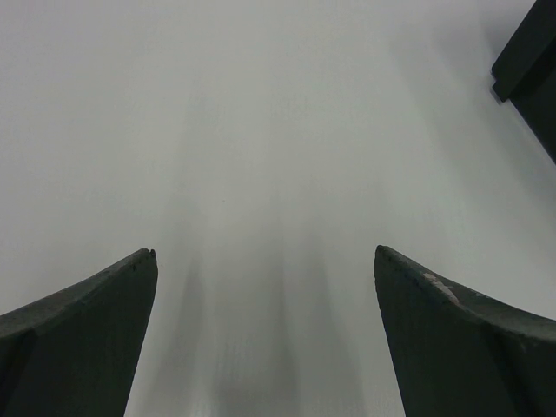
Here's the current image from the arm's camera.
* **pixel (x=459, y=79) distance from lens (cm):** 26.0
* **pixel (x=300, y=20) depth estimate (cm):** 28.5
* **lens-to-pixel (x=28, y=116) distance (cm):** 23.5
